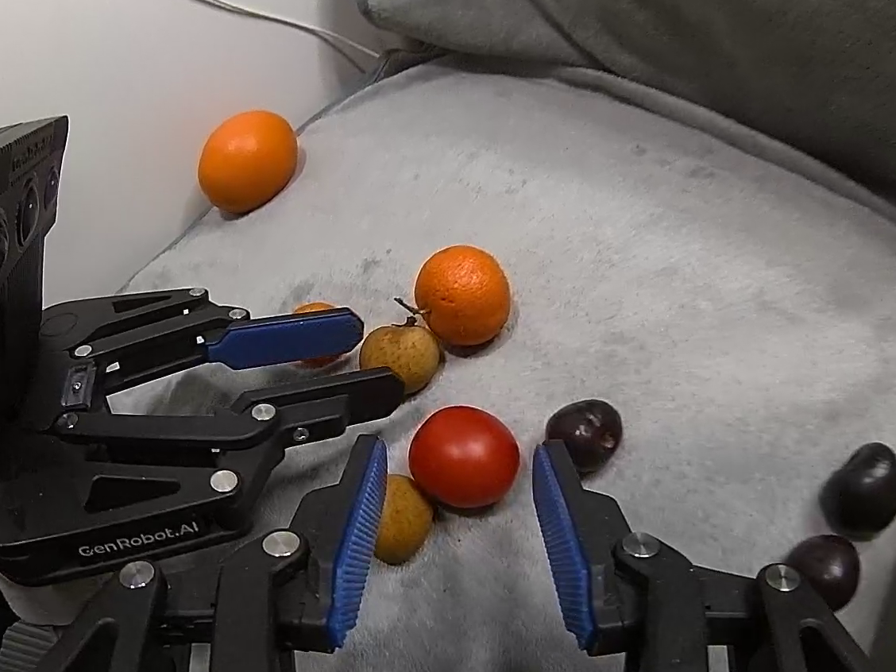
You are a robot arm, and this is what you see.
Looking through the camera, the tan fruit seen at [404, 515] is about 0.135 m away.
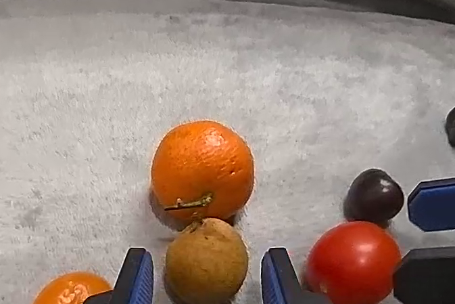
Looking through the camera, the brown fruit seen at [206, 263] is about 0.122 m away.
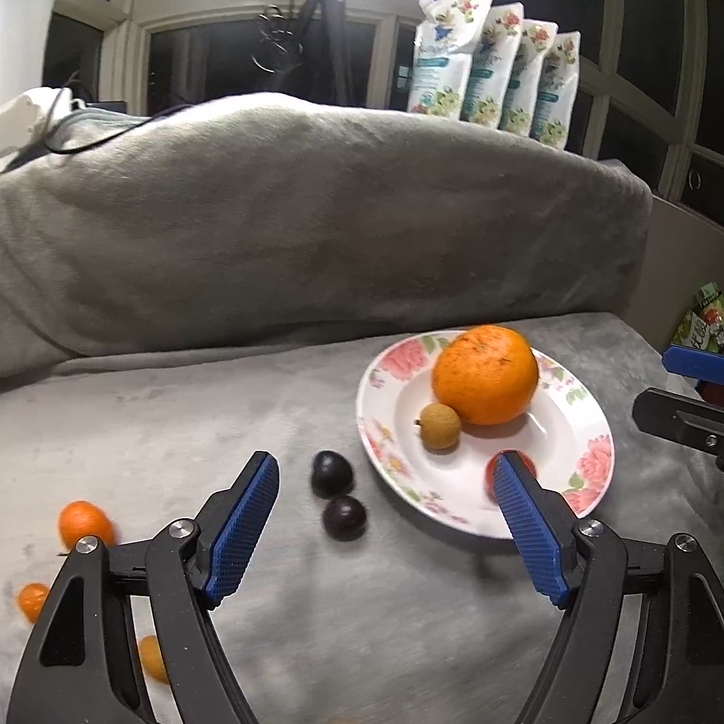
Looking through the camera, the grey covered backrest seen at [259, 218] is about 0.222 m away.
